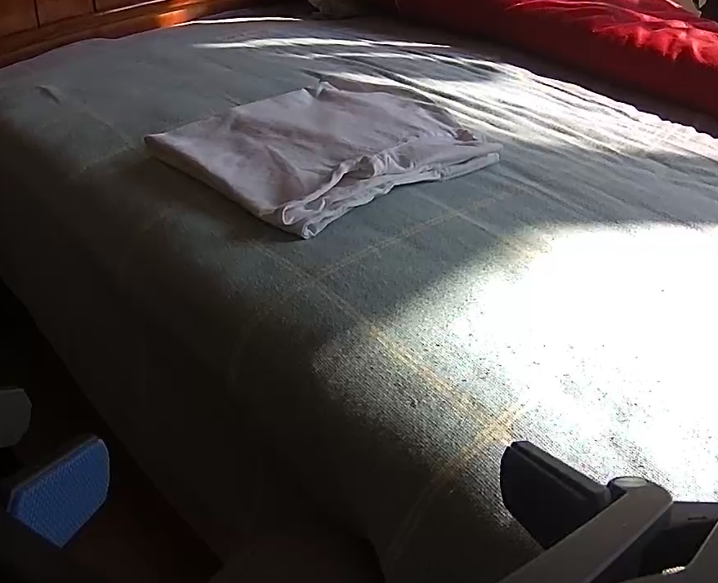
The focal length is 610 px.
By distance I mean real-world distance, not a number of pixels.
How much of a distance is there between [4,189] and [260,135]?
14.53 inches

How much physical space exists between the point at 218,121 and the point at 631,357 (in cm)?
43.9

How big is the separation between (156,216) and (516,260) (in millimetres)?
283

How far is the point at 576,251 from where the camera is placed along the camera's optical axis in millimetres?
441

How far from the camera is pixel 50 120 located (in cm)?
66.1

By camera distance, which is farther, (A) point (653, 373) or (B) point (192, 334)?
(B) point (192, 334)

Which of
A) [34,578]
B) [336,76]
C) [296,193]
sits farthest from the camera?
[336,76]

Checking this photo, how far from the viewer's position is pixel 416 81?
788mm

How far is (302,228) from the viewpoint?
43.7cm

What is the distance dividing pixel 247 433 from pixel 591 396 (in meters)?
0.22

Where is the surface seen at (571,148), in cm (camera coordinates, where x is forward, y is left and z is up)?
(62.0, -23.2, 15.4)

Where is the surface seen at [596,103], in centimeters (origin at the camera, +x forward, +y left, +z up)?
(76.7, -33.1, 25.8)

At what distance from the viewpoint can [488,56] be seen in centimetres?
92.6

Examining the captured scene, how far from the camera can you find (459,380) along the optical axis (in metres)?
0.33

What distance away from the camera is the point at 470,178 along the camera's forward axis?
21.10 inches

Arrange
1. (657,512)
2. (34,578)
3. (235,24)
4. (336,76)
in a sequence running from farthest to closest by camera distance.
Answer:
(235,24)
(336,76)
(657,512)
(34,578)

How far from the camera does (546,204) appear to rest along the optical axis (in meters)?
0.51

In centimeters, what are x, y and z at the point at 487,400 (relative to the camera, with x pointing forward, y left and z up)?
(31.9, -6.9, -5.8)

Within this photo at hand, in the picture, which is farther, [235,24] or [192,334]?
[235,24]

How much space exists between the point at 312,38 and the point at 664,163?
2.118 feet

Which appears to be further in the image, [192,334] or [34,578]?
[192,334]

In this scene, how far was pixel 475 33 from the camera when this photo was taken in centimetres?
102.8

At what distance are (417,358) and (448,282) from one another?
2.98 inches
